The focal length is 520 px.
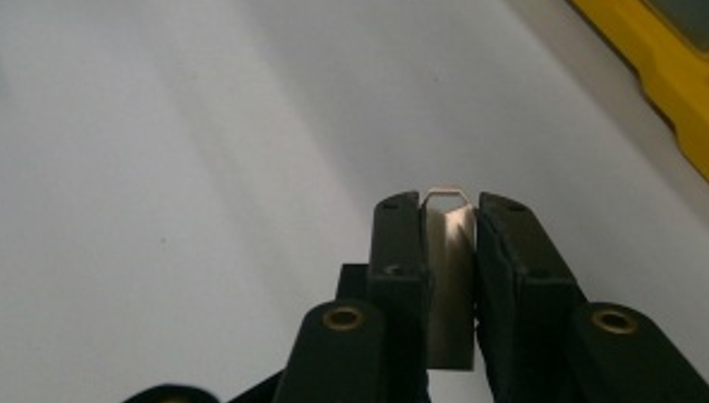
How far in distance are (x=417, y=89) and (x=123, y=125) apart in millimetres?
126

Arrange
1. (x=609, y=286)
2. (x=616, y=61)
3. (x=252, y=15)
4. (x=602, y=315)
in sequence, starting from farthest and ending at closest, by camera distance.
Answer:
(x=252, y=15) → (x=616, y=61) → (x=609, y=286) → (x=602, y=315)

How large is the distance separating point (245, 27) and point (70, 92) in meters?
0.081

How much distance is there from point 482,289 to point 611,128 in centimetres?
15.0

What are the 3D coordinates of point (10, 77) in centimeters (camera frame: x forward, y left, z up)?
(24.4, 15.3, 5.5)

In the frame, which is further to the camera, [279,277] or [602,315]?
[279,277]

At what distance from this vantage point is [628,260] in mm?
183

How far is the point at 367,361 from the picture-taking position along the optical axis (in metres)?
0.061

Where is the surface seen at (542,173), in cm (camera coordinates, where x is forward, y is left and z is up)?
(19.9, -7.4, 1.1)

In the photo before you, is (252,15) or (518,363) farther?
(252,15)

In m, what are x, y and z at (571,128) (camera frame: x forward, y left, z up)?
(0.204, -0.088, 0.030)

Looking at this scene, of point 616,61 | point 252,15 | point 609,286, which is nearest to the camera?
point 609,286

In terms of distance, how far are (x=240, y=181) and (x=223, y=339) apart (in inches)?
2.41

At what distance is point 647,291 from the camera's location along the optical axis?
0.585 ft

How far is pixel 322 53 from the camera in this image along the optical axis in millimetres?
230

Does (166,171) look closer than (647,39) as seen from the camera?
No

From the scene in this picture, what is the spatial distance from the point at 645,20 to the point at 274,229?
16.4cm

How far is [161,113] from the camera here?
228 mm

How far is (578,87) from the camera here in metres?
0.210

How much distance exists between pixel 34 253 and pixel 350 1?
0.168 meters

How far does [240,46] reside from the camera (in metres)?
0.237

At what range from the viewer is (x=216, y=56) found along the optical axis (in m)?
0.236

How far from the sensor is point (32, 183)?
0.731ft
